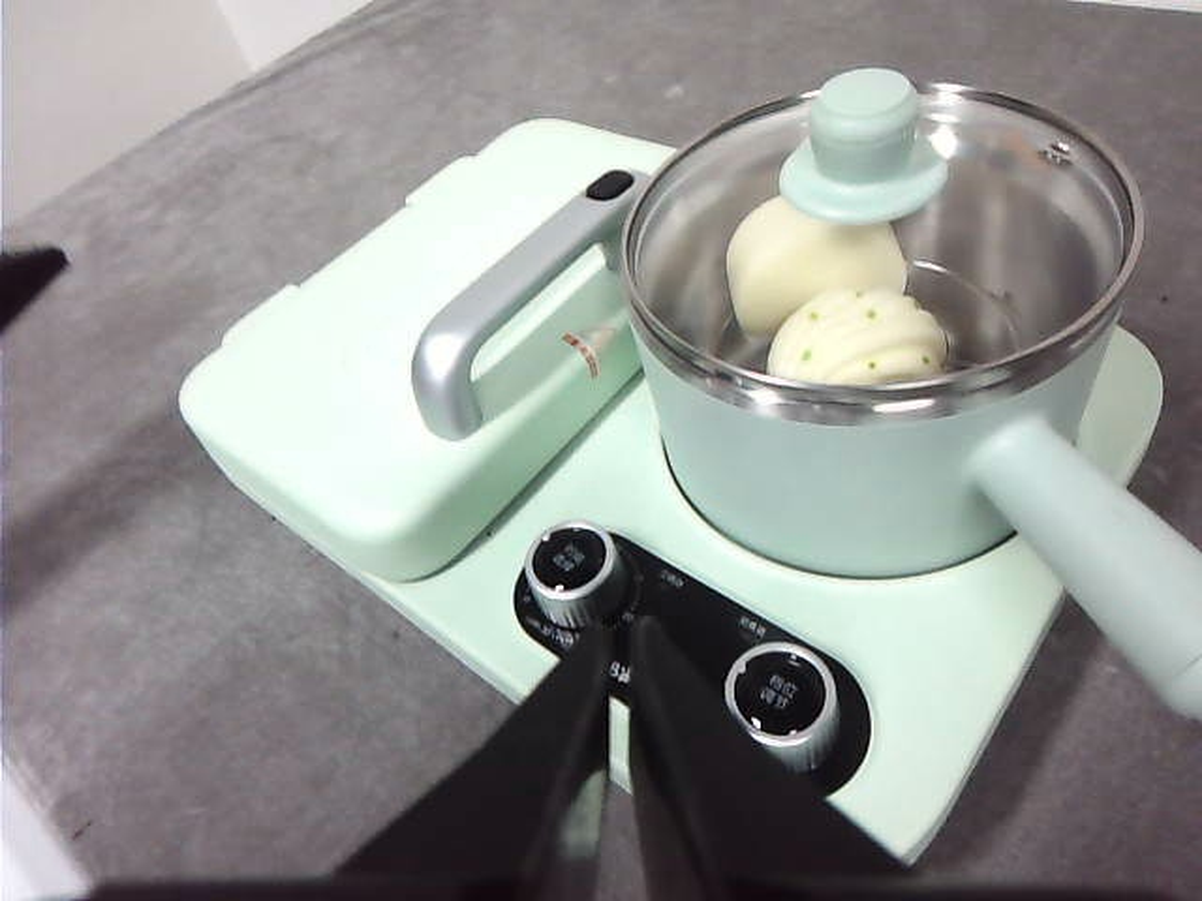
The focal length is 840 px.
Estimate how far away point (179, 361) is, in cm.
54.6
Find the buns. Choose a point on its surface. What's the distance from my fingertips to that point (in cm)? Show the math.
Where the fingertips would meet: at (622, 650), depth ≈ 12.3 cm
Buns: at (840, 303), depth ≈ 28.8 cm
Forward = object depth - fingertip depth = 28.8 - 12.3 = 16.5 cm
Right of the fingertips ≈ 7.5 cm
Down from the fingertips ≈ -7.9 cm
Straight-line distance = √(forward² + right² + down²) = √(16.5² + 7.5² + (-7.9)²) = 19.8 cm
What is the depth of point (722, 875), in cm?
6.7
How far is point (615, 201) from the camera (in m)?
0.340
